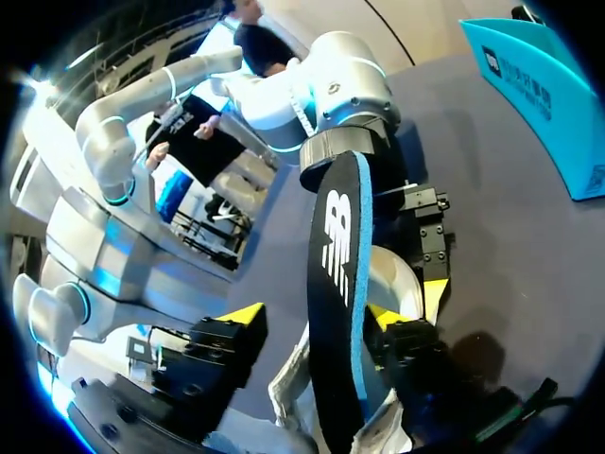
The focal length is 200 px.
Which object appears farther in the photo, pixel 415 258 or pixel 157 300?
pixel 157 300

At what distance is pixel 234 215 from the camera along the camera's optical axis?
2.24 m

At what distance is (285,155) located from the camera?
321mm

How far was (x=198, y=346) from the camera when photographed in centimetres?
6.2

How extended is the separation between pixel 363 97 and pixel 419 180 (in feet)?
0.46

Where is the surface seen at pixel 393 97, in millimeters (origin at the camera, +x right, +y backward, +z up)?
(196, -388, 338)

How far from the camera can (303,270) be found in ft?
1.01

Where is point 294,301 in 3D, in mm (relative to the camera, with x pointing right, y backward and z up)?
(-32, -288, -104)

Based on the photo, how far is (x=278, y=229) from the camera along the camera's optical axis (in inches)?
16.59

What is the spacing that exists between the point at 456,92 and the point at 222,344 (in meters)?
0.50

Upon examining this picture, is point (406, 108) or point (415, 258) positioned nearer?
point (415, 258)

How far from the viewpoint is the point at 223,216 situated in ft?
6.94

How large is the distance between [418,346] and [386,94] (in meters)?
0.22

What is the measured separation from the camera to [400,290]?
0.383 feet

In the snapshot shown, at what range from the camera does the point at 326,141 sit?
0.394ft

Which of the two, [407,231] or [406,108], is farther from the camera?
[406,108]

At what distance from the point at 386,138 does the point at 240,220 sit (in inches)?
107.20
